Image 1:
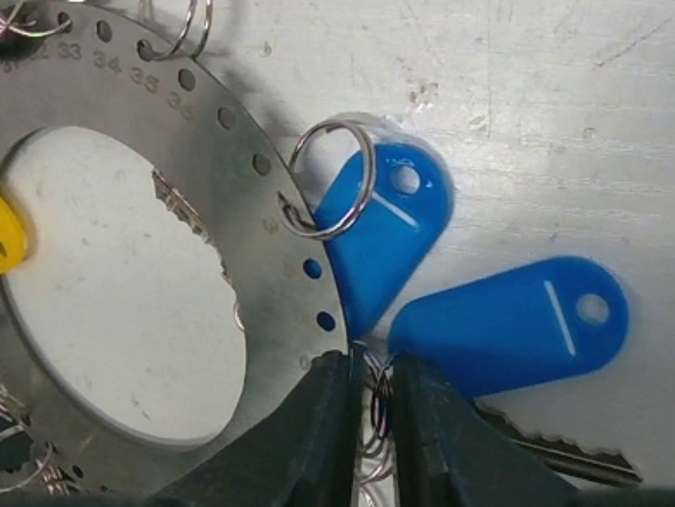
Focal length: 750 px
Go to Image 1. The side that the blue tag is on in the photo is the right.
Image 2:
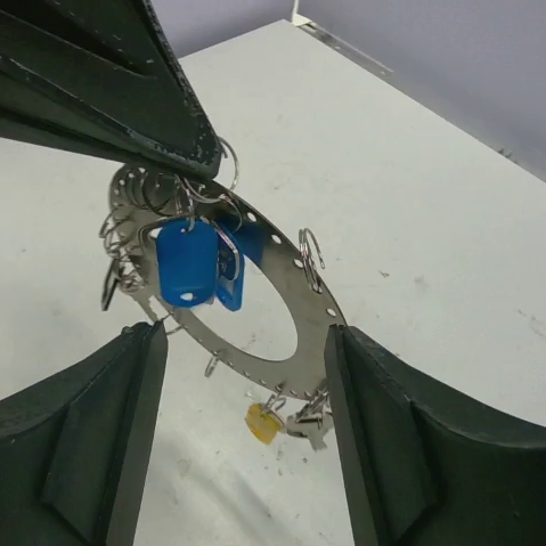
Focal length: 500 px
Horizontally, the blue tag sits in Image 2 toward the left.
